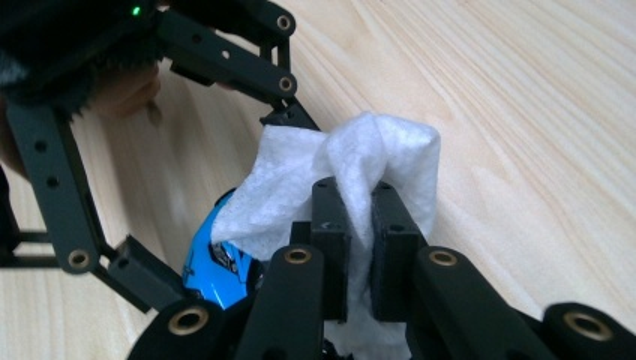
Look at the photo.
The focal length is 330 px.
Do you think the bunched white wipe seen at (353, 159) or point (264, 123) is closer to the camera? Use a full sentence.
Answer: Of the bunched white wipe seen at (353, 159) and point (264, 123), the shallower in depth is the bunched white wipe seen at (353, 159).
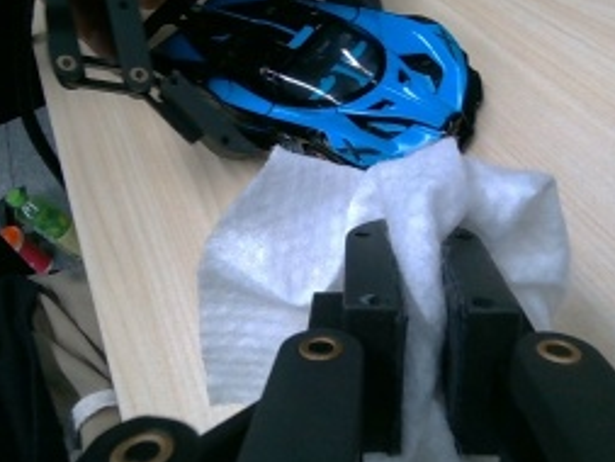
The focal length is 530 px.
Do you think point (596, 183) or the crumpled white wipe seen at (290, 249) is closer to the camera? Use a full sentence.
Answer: Of point (596, 183) and the crumpled white wipe seen at (290, 249), the shallower in depth is the crumpled white wipe seen at (290, 249).
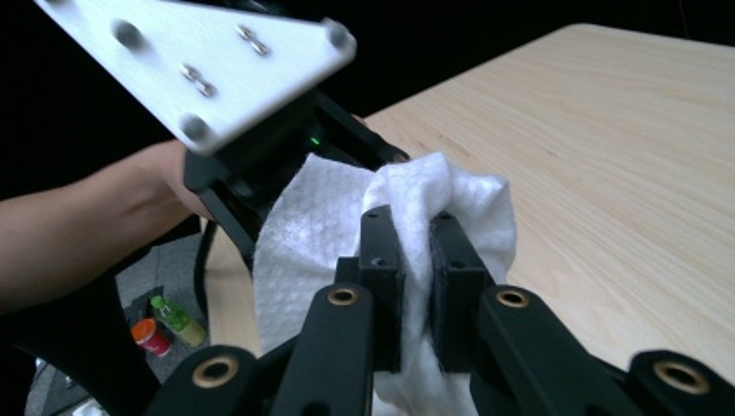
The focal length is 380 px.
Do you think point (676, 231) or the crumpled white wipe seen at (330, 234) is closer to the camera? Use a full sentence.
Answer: Of point (676, 231) and the crumpled white wipe seen at (330, 234), the shallower in depth is the crumpled white wipe seen at (330, 234).
